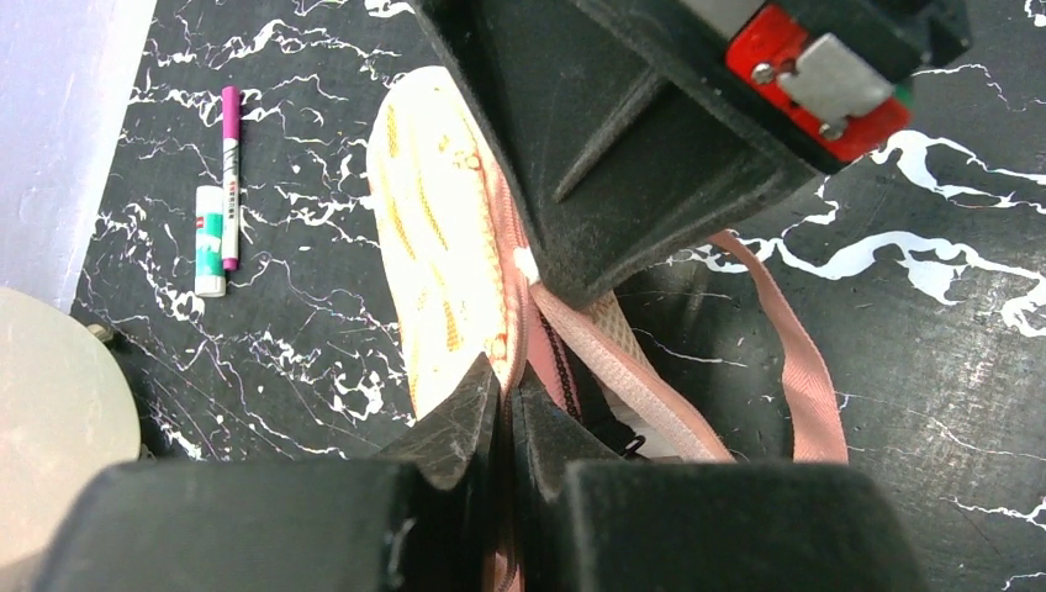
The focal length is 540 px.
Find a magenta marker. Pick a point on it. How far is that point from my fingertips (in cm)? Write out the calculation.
Where the fingertips would meet: pixel (506, 368), depth ≈ 14.9 cm
Magenta marker: pixel (230, 93), depth ≈ 40.2 cm
Ahead = object depth - fingertip depth = 40.2 - 14.9 = 25.3 cm
Right of the fingertips ≈ -21.4 cm
Down from the fingertips ≈ -17.7 cm
Straight-line distance = √(ahead² + right² + down²) = √(25.3² + (-21.4)² + (-17.7)²) = 37.6 cm
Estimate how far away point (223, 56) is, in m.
0.426
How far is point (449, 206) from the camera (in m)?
0.155
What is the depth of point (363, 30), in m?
0.353
